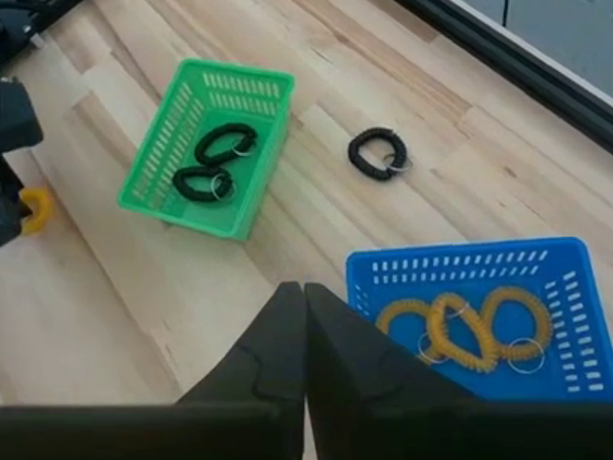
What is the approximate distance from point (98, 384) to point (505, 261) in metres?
0.341

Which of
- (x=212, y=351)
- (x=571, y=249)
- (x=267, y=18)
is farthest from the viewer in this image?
(x=267, y=18)

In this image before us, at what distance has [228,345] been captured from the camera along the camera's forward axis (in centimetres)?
39.9

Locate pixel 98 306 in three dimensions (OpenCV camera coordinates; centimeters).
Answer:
(-19.1, 7.0, 42.6)

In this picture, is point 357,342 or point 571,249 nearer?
point 357,342

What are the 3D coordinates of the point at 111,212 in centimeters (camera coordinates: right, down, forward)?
(-19.2, -1.8, 45.8)

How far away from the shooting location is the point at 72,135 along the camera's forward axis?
0.499 m

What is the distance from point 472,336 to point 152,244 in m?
0.282

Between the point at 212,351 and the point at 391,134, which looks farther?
the point at 391,134

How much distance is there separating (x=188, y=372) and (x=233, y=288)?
0.258 feet

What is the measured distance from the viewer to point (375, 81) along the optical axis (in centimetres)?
46.5

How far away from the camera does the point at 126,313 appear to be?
0.420m

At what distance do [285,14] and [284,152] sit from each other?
166 mm

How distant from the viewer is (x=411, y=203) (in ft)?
1.374

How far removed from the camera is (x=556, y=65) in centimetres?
43.5

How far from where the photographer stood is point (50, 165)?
0.489 metres

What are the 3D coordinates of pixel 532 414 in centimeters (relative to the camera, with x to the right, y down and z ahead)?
(1.6, 1.4, 3.7)

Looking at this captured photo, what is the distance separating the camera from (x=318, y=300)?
3.76 inches

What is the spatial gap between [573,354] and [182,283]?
30.1cm

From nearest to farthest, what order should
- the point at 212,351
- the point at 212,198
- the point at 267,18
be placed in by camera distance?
the point at 212,351 → the point at 212,198 → the point at 267,18

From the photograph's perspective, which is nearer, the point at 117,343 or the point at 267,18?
the point at 117,343

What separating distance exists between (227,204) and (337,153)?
4.37 inches

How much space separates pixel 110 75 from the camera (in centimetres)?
51.9
